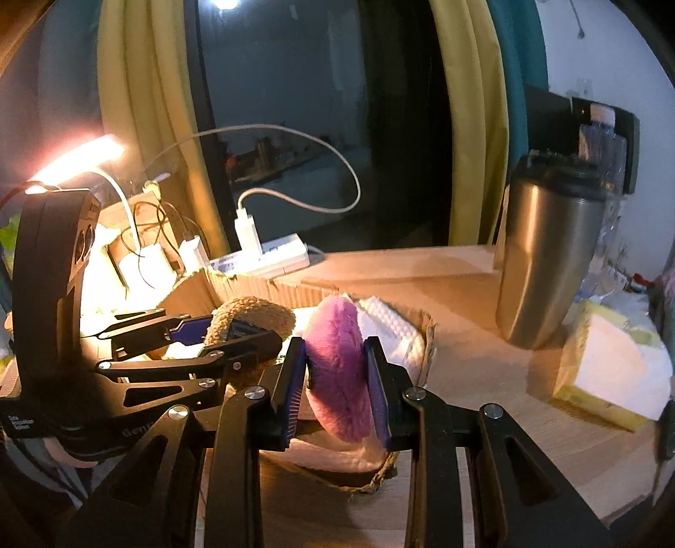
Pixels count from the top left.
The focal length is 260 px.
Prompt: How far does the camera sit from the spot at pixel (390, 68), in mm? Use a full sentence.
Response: The spot at pixel (390, 68) lies at roughly 605 millimeters from the camera.

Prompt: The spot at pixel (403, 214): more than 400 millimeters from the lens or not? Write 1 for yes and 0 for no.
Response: 1

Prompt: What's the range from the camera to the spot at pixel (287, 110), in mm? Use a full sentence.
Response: The spot at pixel (287, 110) has a depth from the camera of 611 millimeters.

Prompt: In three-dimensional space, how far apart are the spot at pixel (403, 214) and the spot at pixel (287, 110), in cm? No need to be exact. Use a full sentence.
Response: The spot at pixel (403, 214) and the spot at pixel (287, 110) sit about 51 centimeters from each other.

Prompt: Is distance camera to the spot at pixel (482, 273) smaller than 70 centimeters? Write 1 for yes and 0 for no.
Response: 1

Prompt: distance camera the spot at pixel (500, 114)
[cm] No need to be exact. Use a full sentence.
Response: The camera sees the spot at pixel (500, 114) at a depth of 53 centimeters.

